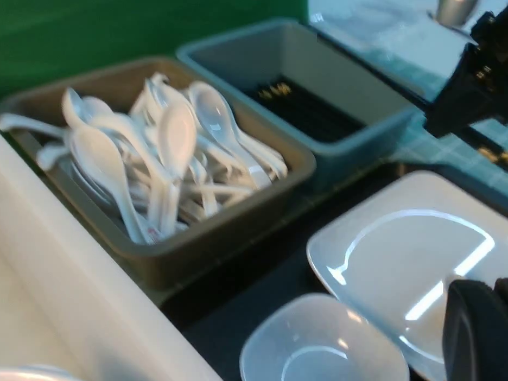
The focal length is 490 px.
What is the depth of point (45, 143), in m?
0.553
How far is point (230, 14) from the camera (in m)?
0.755
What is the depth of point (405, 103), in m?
0.681
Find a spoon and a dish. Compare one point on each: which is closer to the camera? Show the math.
Spoon: pixel (215, 115), depth ≈ 57.1 cm
Dish: pixel (316, 343), depth ≈ 44.4 cm
Compare the depths: 44.4 < 57.1
Answer: dish
